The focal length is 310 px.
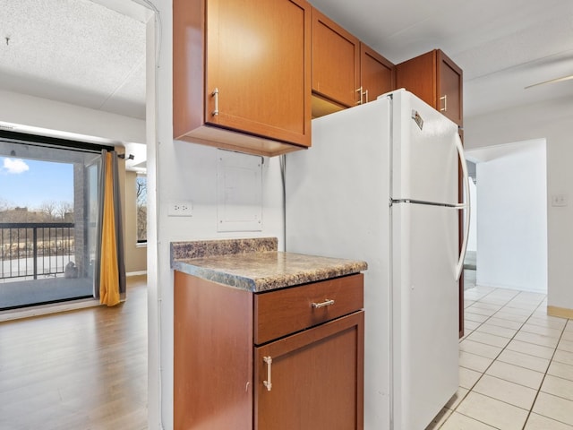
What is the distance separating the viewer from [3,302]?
363 centimetres

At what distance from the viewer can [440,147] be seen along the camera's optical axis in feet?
5.47

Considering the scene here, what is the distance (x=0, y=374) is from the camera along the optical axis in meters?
2.31

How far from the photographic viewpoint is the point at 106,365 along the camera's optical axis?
2.44 meters

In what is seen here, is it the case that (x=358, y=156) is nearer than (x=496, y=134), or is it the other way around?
(x=358, y=156)

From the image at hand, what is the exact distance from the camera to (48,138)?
3863 millimetres

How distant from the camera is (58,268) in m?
4.16

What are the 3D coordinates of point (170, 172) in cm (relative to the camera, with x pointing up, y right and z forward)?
(20, -55, 148)

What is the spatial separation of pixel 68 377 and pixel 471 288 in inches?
215

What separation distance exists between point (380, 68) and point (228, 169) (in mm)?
1394

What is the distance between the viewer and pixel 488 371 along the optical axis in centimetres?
227

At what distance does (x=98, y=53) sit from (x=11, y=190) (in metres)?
2.38

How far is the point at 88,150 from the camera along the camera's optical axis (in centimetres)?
419

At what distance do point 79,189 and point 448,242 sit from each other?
178 inches

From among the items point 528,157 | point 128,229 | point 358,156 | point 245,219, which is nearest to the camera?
point 358,156

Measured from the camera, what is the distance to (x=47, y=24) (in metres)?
2.15

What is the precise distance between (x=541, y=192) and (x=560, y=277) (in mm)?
1709

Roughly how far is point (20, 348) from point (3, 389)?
2.79 ft

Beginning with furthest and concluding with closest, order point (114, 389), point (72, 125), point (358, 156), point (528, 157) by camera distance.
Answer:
1. point (528, 157)
2. point (72, 125)
3. point (114, 389)
4. point (358, 156)

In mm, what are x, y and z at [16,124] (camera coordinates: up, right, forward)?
(956, -2839, 3285)

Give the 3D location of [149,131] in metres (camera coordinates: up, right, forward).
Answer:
(0.40, -0.65, 1.49)

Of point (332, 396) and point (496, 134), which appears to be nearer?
point (332, 396)

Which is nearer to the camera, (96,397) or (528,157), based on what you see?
(96,397)
